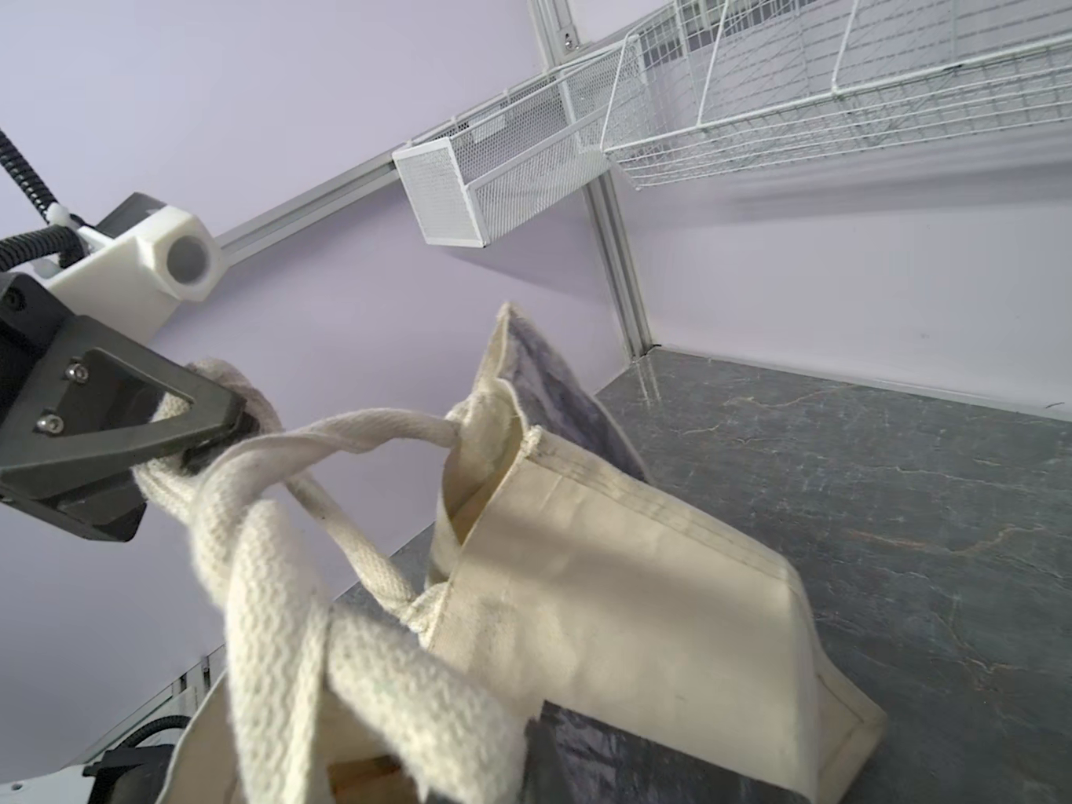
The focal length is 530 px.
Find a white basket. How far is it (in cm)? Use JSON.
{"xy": [552, 151], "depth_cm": 55.9}
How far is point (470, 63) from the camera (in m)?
0.653
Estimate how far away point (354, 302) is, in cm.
64.8
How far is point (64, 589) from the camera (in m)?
0.576
